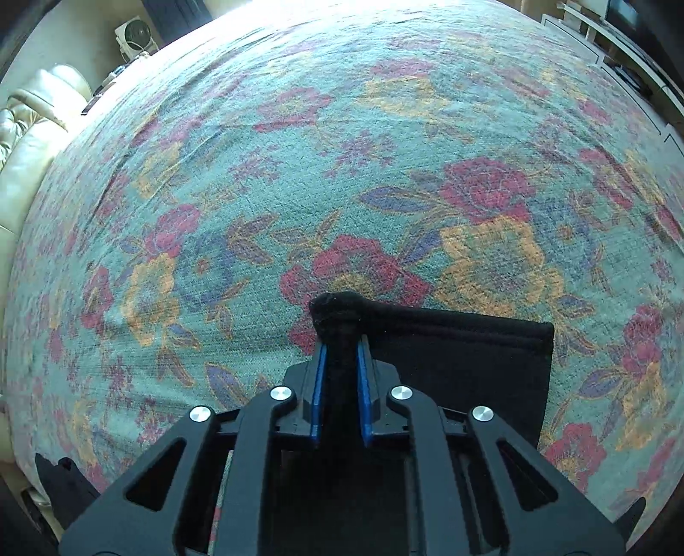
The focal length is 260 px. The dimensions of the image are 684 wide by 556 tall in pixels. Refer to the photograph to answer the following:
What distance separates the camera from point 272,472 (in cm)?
5.0

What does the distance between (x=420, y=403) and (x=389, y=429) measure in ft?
0.044

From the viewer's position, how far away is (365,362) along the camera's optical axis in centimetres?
9.7

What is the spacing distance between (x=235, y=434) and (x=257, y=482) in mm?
23

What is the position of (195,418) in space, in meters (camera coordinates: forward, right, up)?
(0.062, -0.045, -0.043)

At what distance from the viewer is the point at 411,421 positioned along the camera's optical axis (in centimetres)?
6.6

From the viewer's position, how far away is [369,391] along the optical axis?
8.2cm

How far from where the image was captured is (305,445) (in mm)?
64

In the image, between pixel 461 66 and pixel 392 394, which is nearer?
pixel 392 394

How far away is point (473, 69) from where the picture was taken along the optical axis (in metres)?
0.182

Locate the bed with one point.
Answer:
[385, 141]

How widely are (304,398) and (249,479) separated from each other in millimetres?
37

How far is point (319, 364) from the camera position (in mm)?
98

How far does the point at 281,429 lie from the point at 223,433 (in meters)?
0.018

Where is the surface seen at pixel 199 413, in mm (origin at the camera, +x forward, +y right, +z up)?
(64, -44, -42)

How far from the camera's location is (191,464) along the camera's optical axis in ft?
0.147

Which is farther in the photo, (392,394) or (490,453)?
(392,394)

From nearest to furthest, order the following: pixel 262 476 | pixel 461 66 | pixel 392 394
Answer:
pixel 262 476 < pixel 392 394 < pixel 461 66
